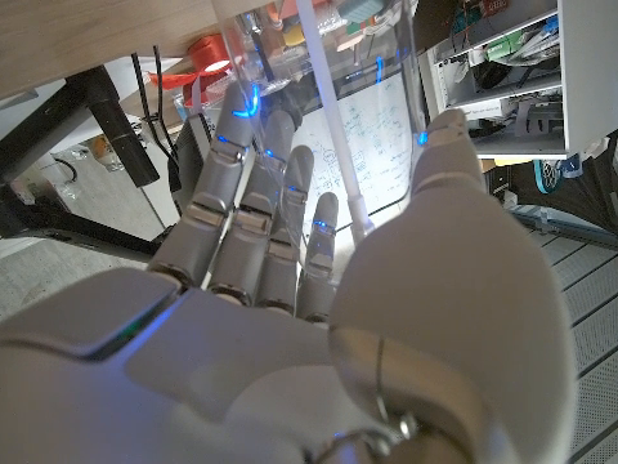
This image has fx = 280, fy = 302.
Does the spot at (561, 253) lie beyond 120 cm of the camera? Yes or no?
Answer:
yes
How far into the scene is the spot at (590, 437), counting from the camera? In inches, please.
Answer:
41.7 in
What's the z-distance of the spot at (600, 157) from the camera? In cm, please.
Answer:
154.0 cm
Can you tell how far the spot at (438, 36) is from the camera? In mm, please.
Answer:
556 mm
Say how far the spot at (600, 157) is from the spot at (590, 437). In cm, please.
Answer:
138.6 cm
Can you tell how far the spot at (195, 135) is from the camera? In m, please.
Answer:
0.497 m
